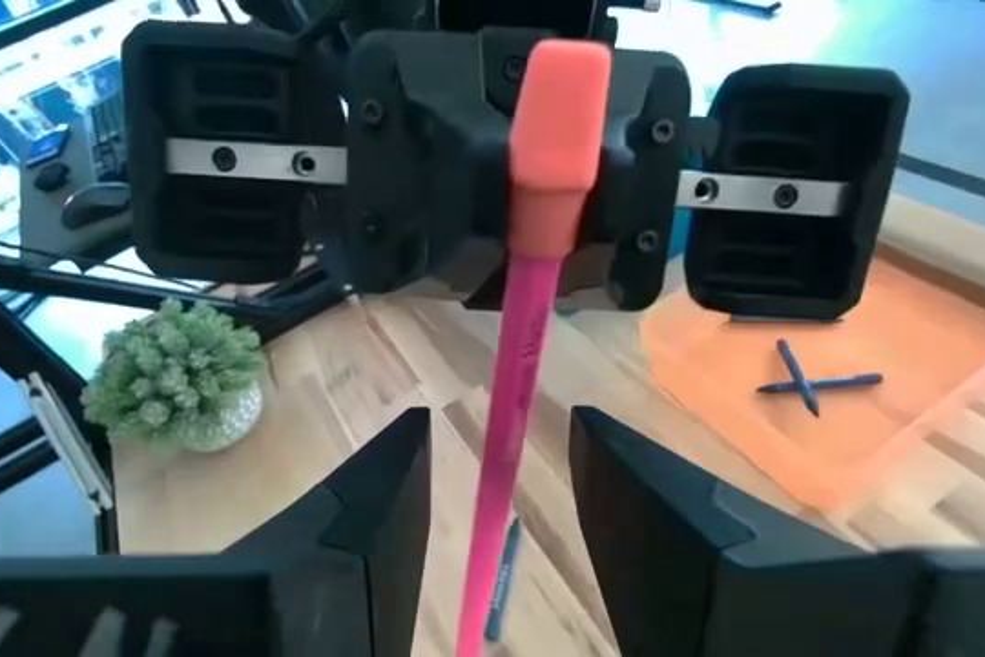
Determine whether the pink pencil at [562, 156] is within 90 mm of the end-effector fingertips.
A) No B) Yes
B
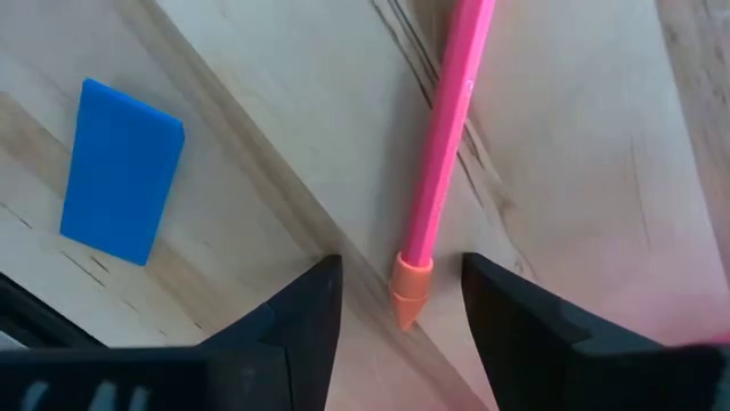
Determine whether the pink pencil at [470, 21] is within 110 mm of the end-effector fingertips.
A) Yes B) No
A
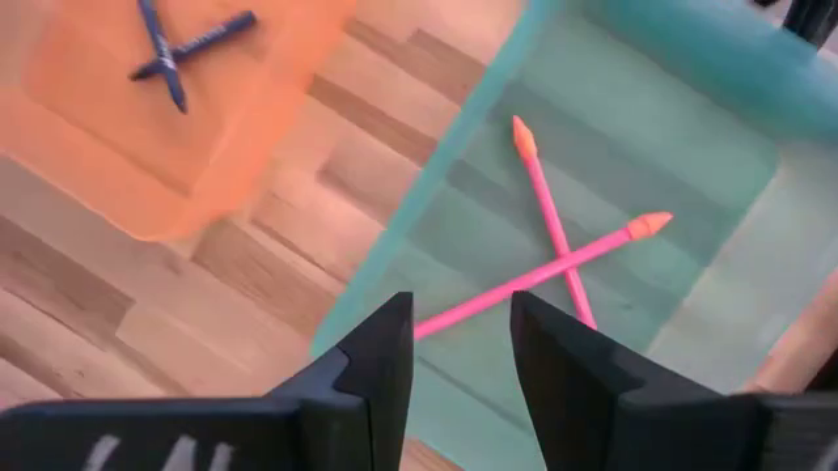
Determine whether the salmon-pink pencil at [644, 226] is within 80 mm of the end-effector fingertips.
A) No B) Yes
A
